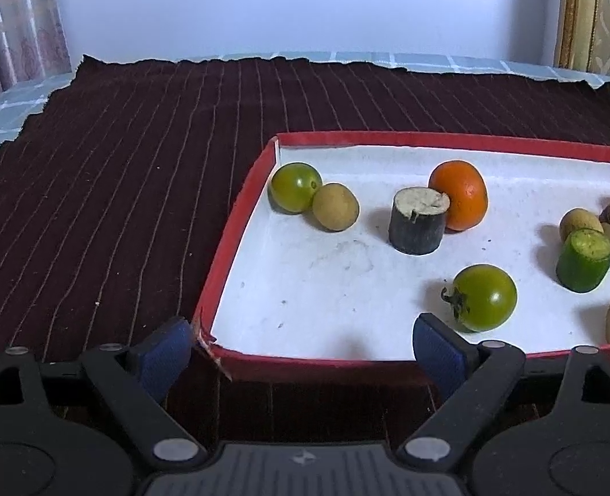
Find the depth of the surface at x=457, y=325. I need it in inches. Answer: Roughly 8.2 inches from the viewpoint.
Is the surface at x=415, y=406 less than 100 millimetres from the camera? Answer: No
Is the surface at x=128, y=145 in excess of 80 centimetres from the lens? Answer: No
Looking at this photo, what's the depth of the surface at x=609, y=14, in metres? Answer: 0.546 metres or so.
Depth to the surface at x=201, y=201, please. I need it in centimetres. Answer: The surface at x=201, y=201 sits about 30.8 centimetres away.
